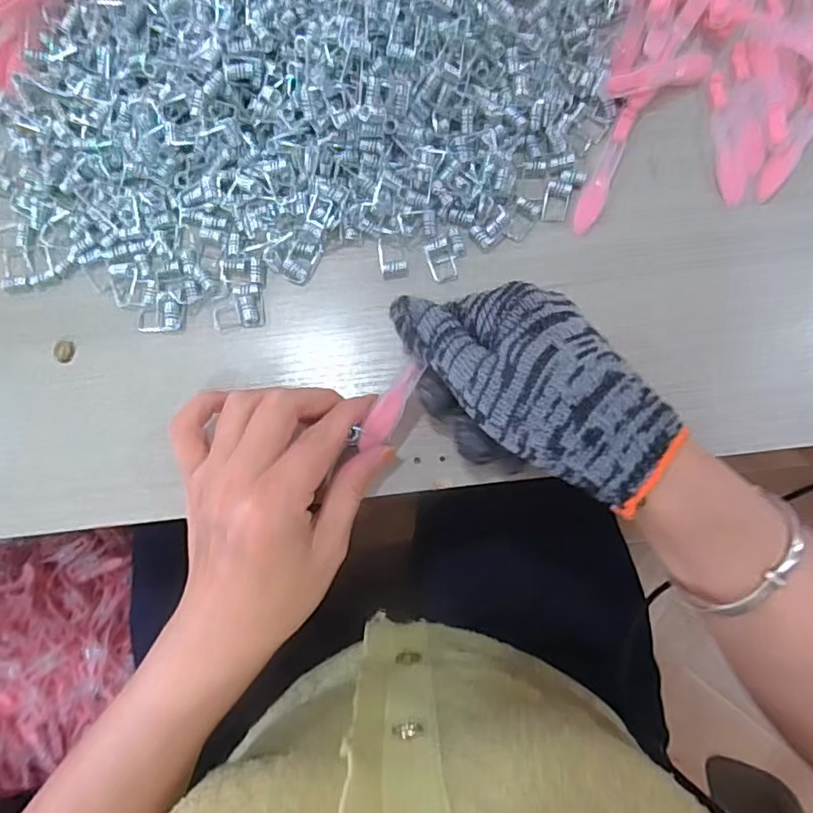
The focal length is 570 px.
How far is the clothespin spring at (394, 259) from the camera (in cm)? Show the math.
Edge pixels: (390, 239), (390, 280)
Physical size ≈ 2.2 cm
Size in the image = 280 − 239 = 41 px
Depth = focal length × physical size ÷ size in the image = 570 × 2.2 ÷ 41 = 30.6 cm
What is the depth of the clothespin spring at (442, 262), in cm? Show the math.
Edge pixels: (435, 238), (449, 282)
Physical size ≈ 2.5 cm
Size in the image = √((449 − 435)² + (282 − 238)²) = 46 px
Depth = focal length × physical size ÷ size in the image = 570 × 2.5 ÷ 46 = 31.0 cm
